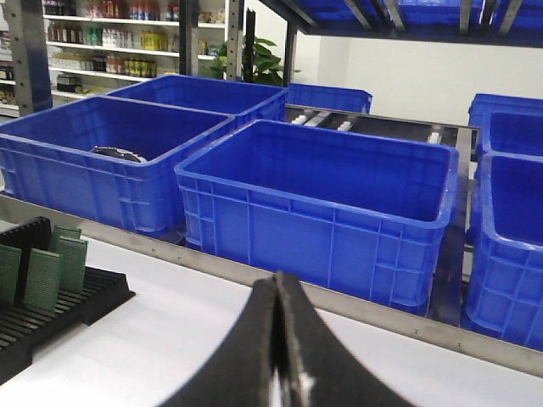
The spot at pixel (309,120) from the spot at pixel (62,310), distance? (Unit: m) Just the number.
1.086

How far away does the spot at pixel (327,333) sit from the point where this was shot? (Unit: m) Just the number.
0.084

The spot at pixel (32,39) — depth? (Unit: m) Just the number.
0.954

